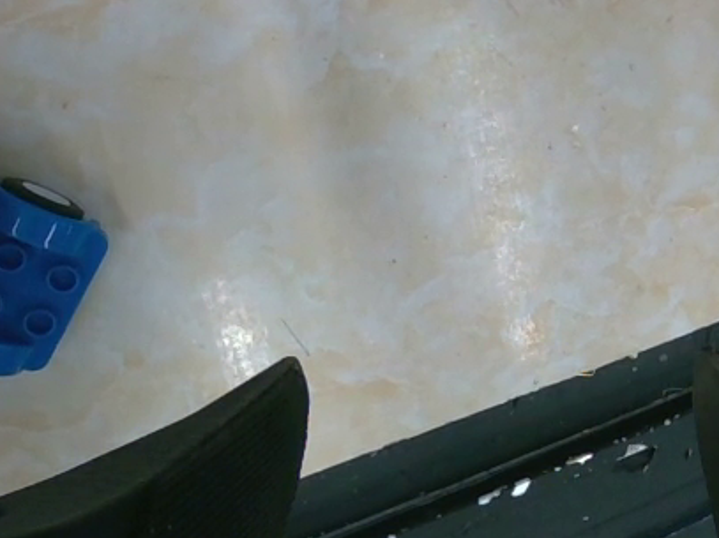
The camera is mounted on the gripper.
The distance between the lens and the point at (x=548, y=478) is 13.8 inches.
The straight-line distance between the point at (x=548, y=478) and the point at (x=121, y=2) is 10.4 inches.
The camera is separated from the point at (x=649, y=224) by 13.4 inches.
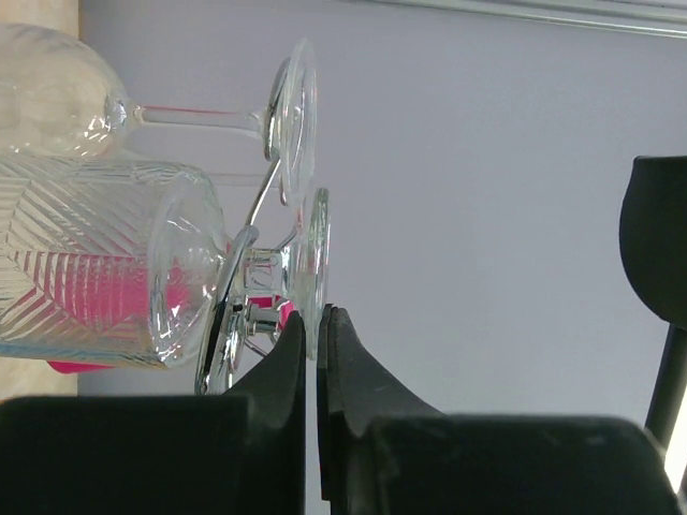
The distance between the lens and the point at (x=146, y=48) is 26.4 inches.
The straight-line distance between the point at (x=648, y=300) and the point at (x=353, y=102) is 24.9 inches.
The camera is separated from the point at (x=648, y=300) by 4.3 inches.
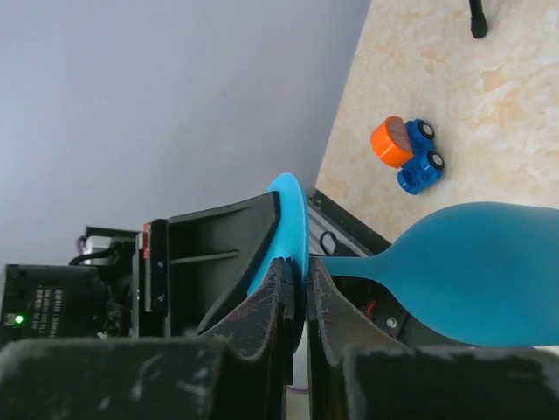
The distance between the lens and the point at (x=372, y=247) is 23.0 inches.
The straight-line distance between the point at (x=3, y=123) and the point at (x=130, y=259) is 17.9 inches.
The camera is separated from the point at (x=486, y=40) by 17.1 inches.
